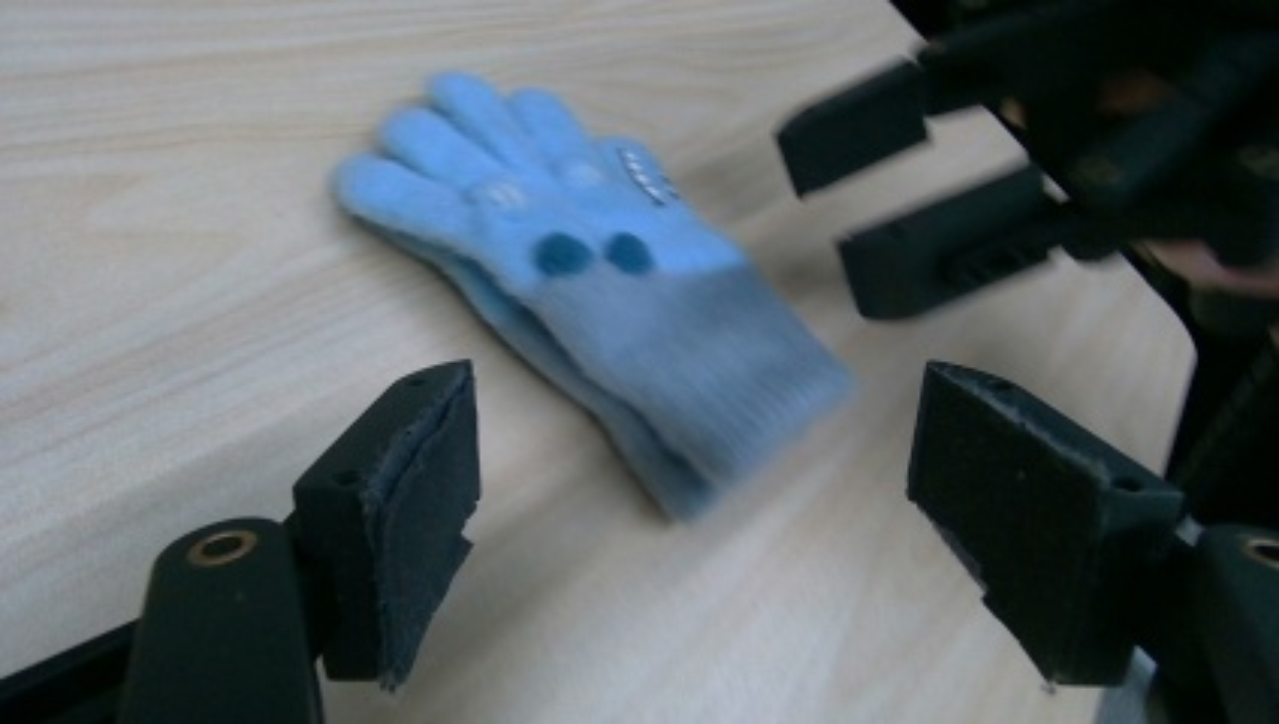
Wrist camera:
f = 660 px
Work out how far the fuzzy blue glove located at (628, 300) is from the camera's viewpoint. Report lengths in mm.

Depth: 157 mm.

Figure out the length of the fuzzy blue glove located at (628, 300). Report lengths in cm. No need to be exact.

Estimated 12 cm.

